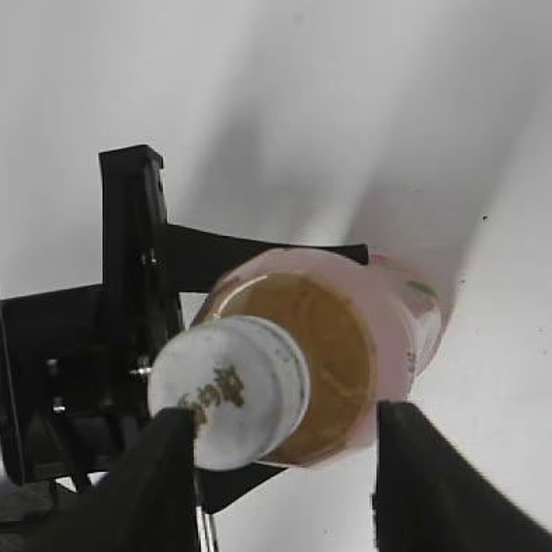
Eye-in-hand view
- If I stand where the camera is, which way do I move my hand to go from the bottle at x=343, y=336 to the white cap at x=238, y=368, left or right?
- Left.
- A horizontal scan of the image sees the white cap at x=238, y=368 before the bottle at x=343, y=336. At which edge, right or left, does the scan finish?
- Right.
